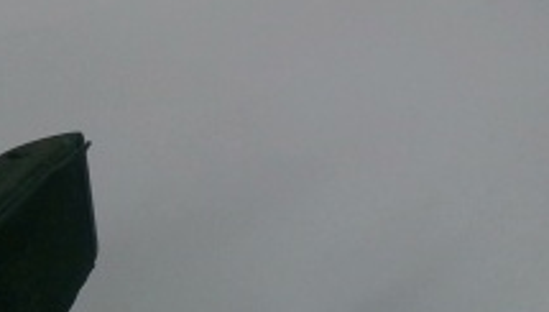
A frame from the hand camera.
please estimate depth for point column 312, row 11
=> 307 millimetres
Which is nearer to the camera, would you say: point column 269, row 149 or point column 174, row 11?
=> point column 269, row 149
I'd like to know which is nearer the camera: point column 26, row 85 or point column 458, row 280.
=> point column 458, row 280
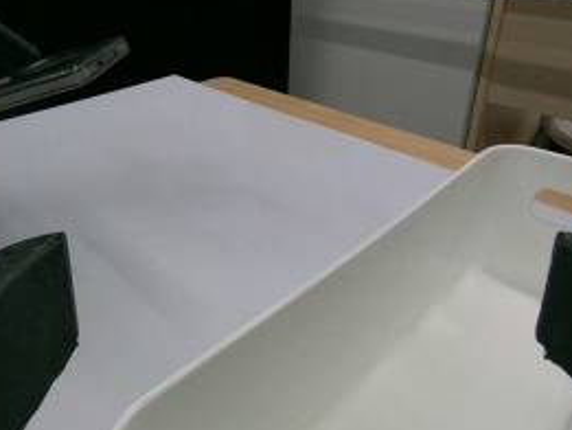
please estimate depth for point column 296, row 194
=> 434 millimetres
Which is nearer to the camera, would you say: point column 191, row 121 or point column 544, row 374?
=> point column 544, row 374
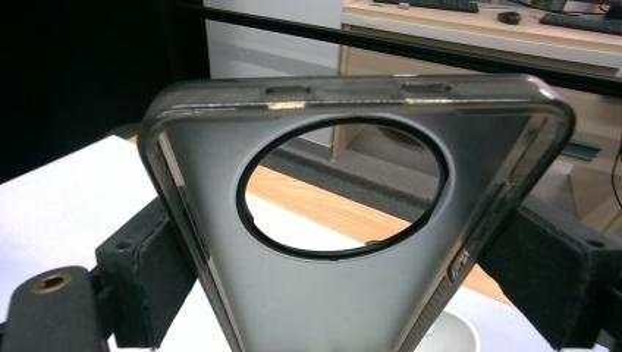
please estimate depth for point column 558, row 175
=> 1735 millimetres
Which is nearer to the camera, would you say: point column 85, row 84 or point column 302, row 173?
=> point column 85, row 84
